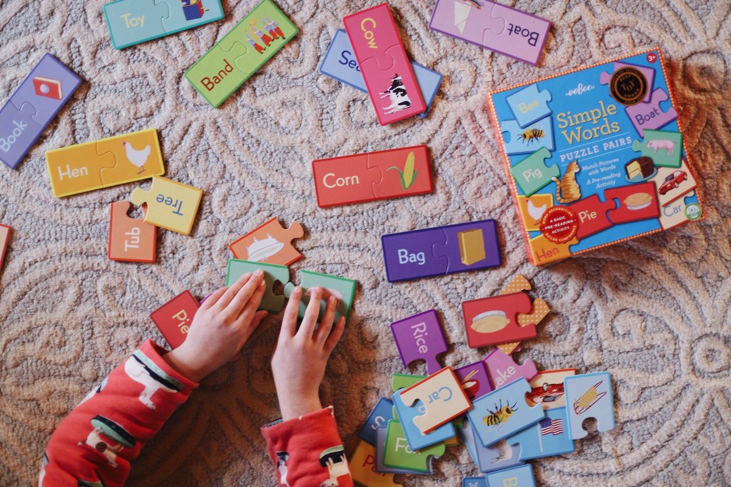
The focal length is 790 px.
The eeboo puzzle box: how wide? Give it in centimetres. 18.1
